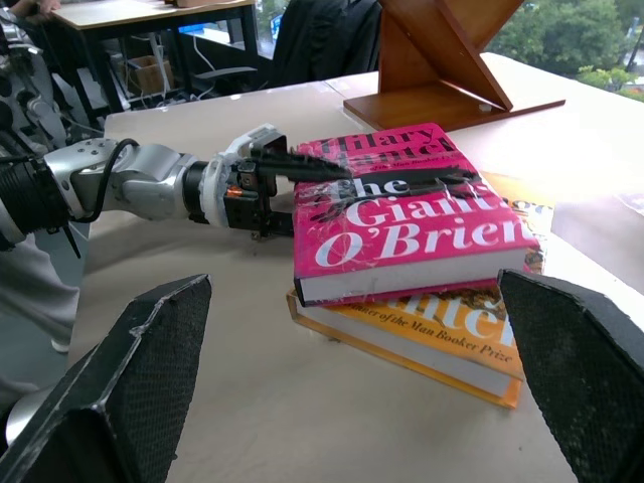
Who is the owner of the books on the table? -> The photo cannot show who owns them.
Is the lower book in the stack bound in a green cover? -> No, its cover is orange-yellow.
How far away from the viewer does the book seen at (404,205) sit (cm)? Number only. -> 28.2
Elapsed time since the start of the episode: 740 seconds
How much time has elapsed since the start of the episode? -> 740 seconds
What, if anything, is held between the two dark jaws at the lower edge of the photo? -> Nothing; they are empty.
